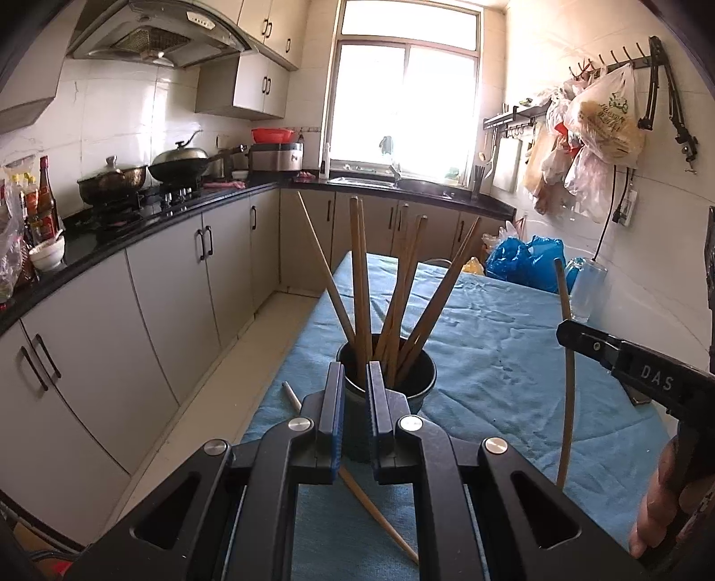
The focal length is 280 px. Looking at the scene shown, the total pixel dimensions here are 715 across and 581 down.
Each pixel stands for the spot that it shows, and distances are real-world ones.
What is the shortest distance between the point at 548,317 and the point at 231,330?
1.36 meters

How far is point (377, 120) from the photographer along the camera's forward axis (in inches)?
72.19

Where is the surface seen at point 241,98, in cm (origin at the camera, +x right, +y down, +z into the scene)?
(-68.0, -119.2, 121.0)

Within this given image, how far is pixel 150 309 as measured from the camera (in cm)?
71.9

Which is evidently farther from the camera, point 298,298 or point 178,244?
point 298,298

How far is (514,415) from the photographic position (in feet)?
0.94

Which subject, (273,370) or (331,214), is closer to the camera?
(273,370)

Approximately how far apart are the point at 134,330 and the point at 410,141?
2.11 m

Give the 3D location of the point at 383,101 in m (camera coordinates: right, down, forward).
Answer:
(0.215, -1.548, 1.749)

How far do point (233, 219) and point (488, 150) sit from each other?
175.0 centimetres

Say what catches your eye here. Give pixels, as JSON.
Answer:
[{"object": "round dark grey utensil cup", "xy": [387, 384]}]

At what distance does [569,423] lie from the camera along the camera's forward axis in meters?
0.13

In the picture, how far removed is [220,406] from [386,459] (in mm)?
1185

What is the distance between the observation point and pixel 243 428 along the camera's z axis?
0.94 m

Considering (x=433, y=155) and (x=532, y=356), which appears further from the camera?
(x=433, y=155)

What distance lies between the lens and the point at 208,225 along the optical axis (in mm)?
964

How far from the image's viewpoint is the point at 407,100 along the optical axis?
170.1 centimetres

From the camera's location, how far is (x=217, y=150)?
5.098 feet
